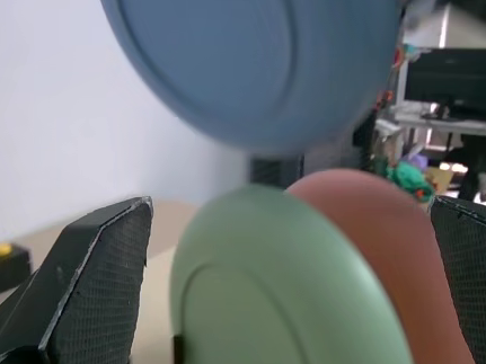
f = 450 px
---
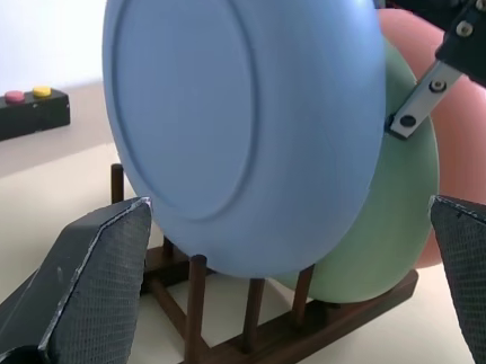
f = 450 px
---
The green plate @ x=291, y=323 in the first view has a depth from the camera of 22 centimeters.
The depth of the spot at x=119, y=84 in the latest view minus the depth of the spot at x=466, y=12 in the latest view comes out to 11 centimeters.
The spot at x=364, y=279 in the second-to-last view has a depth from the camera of 21 centimeters.
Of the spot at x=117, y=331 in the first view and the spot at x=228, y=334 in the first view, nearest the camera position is the spot at x=117, y=331 in the first view.
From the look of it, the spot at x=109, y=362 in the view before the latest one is 7 centimeters from the camera.
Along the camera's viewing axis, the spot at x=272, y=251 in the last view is 20 centimeters out.
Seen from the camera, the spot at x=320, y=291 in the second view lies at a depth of 26 centimeters.
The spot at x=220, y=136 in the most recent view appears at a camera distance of 20 centimeters.
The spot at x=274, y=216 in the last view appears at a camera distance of 19 centimeters.
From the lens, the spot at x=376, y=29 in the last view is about 16 centimeters away.
